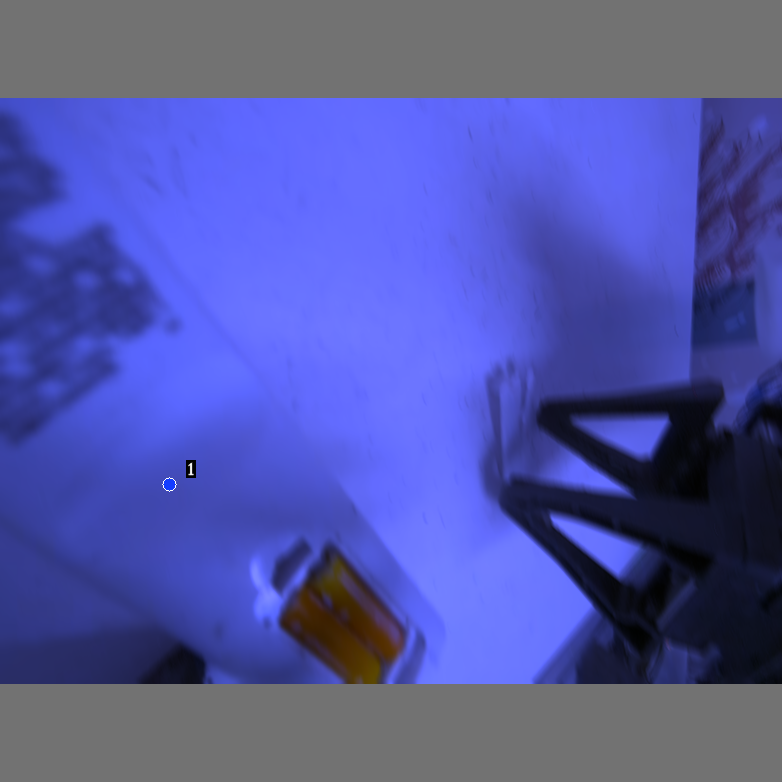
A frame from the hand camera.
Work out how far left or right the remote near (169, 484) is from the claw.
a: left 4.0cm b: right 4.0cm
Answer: a: left 4.0cm
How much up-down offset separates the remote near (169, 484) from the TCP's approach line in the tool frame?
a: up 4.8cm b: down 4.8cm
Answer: a: up 4.8cm
